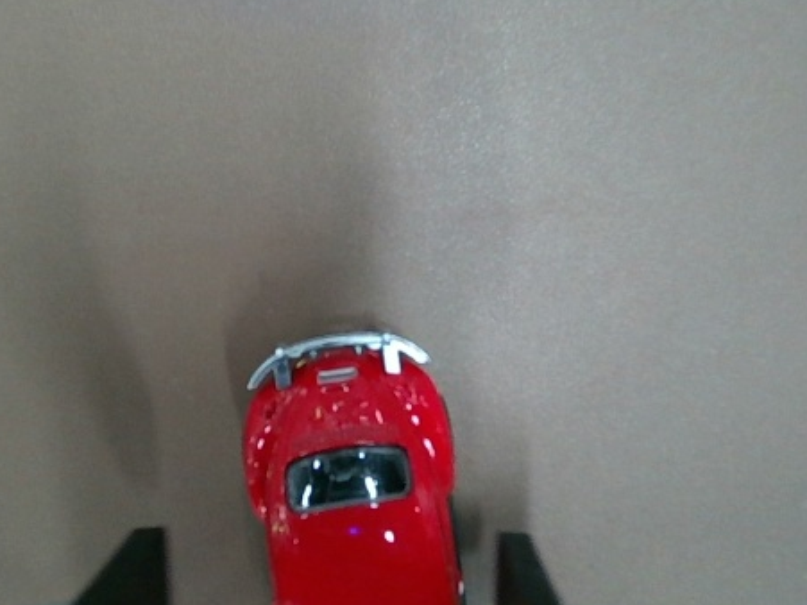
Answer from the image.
[request] Straight-line distance, gripper fingertips to the glossy red toy at pixel x=358, y=566, in cm? Return JSON.
[reply] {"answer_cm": 3.3}
